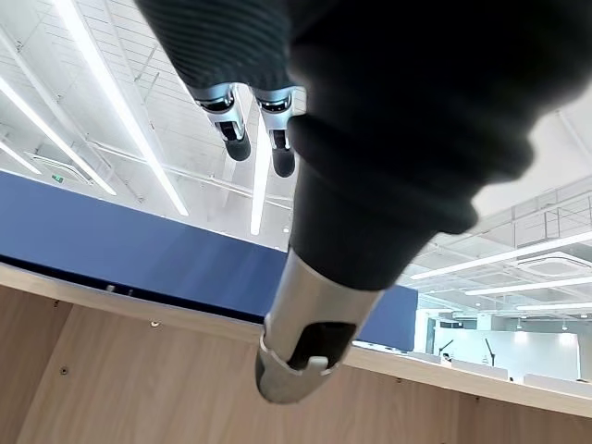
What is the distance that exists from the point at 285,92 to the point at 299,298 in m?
0.083

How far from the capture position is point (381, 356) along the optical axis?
0.237m

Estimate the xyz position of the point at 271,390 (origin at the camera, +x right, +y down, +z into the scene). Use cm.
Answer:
(-1.1, 5.4, 10.3)

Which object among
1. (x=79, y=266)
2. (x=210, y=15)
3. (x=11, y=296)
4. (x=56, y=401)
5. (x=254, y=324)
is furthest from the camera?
(x=56, y=401)

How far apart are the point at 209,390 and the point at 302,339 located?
43.3 cm

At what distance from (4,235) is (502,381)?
386 mm

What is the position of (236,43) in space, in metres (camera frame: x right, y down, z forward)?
(-0.016, -0.048, 0.072)

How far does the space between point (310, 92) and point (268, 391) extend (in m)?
0.097

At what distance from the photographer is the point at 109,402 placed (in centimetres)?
41.8

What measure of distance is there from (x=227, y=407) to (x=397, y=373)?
1.012 feet

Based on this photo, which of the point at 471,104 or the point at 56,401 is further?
the point at 56,401

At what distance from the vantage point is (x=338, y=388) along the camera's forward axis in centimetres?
45.4

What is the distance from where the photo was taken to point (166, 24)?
6.4 cm

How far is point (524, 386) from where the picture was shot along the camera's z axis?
240mm

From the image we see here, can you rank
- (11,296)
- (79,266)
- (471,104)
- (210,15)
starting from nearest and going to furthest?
(471,104) → (210,15) → (79,266) → (11,296)

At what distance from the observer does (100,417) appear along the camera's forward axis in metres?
0.413

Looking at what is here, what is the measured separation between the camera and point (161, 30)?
0.064m

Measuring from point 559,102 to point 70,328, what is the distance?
559mm

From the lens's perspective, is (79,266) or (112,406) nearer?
(79,266)

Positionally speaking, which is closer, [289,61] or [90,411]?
[289,61]

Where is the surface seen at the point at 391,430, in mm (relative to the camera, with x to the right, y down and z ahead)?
(137, 299, 452)

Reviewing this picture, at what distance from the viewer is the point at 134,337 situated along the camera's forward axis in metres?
0.435

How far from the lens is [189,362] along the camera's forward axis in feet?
1.437
